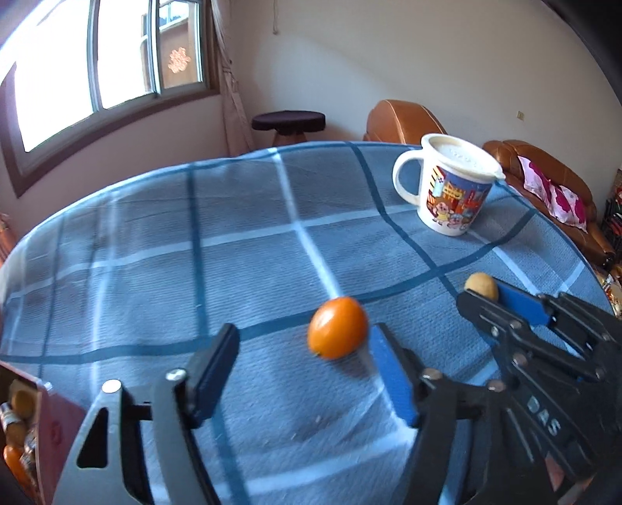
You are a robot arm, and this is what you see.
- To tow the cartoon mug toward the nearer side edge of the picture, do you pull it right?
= yes
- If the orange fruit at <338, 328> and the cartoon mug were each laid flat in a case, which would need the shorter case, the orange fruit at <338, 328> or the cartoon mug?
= the orange fruit
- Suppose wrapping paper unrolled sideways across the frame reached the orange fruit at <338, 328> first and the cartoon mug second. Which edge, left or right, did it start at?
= left
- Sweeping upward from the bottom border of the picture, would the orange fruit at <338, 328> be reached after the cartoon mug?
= no
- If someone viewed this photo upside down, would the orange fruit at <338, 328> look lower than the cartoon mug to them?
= no
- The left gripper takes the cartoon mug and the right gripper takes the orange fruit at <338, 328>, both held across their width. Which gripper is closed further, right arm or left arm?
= right arm
